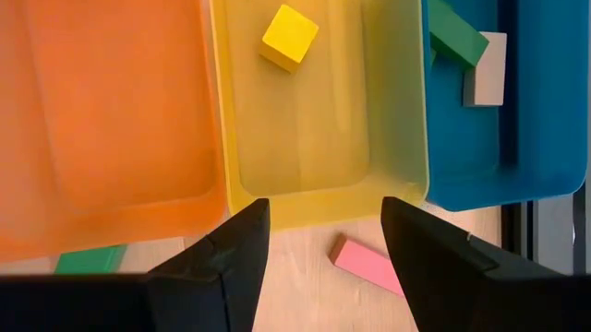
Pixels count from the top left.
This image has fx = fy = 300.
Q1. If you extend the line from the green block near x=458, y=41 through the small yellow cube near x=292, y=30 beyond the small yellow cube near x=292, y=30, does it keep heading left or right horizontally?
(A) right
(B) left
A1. (B)

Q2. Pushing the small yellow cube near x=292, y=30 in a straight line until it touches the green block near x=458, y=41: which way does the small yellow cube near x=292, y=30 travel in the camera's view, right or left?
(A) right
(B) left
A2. (A)

